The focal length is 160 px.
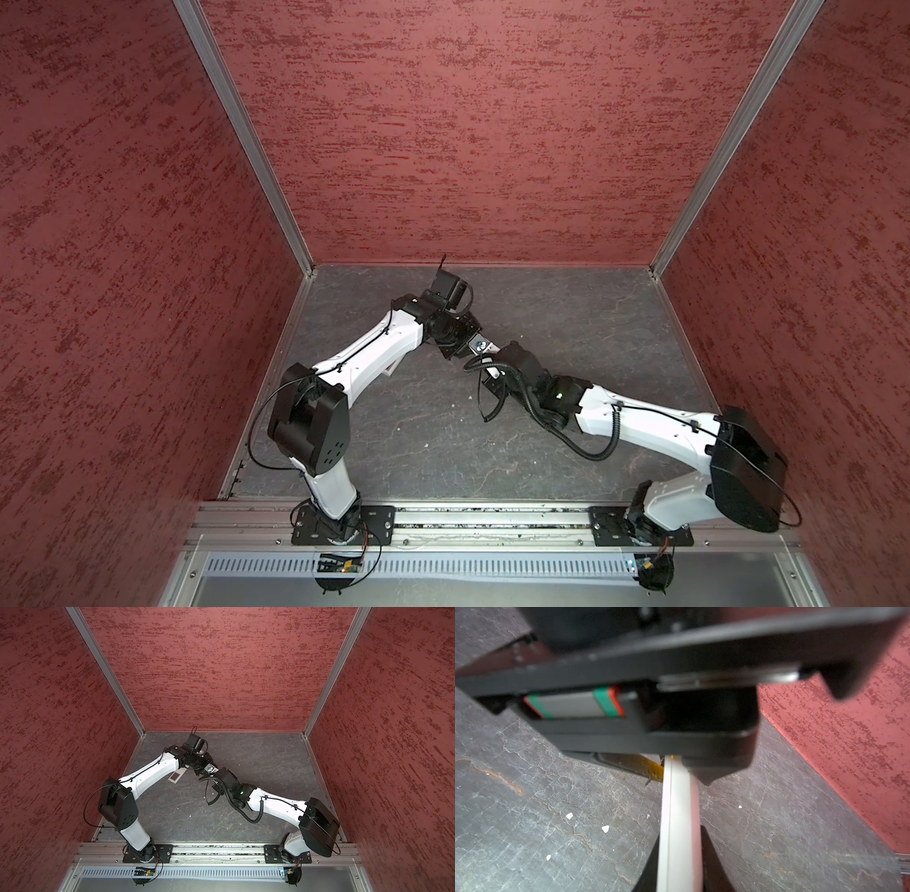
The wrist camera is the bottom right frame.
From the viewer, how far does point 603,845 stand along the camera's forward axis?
21.1 cm

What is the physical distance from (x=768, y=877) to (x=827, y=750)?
0.368 metres

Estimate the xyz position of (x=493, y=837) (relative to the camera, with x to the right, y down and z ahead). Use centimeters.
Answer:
(-20.8, 9.6, 17.8)

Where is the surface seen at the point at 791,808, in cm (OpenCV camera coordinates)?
(25.8, 13.6, 36.8)

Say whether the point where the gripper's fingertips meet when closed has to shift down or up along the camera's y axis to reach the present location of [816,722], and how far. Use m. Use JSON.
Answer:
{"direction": "up", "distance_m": 0.107}

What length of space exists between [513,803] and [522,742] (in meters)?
0.079

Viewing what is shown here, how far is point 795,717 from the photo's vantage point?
45.4 centimetres

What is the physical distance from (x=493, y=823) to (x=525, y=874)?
6.6cm

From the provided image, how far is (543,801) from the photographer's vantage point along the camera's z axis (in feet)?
0.679

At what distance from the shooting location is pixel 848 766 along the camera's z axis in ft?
1.423

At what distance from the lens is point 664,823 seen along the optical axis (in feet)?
0.201

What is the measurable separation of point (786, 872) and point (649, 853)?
0.263 metres

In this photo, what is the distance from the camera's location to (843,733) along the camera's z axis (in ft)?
1.327

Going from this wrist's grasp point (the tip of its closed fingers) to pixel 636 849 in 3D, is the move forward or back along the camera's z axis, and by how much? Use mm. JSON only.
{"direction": "forward", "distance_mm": 128}

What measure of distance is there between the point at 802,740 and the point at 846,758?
0.348 ft

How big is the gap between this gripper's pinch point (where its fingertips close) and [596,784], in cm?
18.9

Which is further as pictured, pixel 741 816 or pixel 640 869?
pixel 741 816

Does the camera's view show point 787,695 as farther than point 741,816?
Yes

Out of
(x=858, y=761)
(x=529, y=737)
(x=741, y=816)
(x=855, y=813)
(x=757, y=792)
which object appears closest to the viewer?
(x=529, y=737)

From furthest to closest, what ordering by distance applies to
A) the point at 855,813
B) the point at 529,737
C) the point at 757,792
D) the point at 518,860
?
the point at 855,813 → the point at 757,792 → the point at 529,737 → the point at 518,860

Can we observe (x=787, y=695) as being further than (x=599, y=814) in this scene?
Yes

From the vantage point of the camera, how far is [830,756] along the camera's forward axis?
17.65 inches

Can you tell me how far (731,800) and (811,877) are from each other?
0.209 m

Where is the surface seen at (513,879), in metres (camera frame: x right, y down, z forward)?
(-0.178, 0.135, 0.171)

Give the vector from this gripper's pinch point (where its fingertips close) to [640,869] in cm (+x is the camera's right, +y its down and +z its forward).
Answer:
(-5.3, 10.6, 12.1)

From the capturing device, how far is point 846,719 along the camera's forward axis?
15.19 inches

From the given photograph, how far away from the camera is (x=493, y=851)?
0.570ft
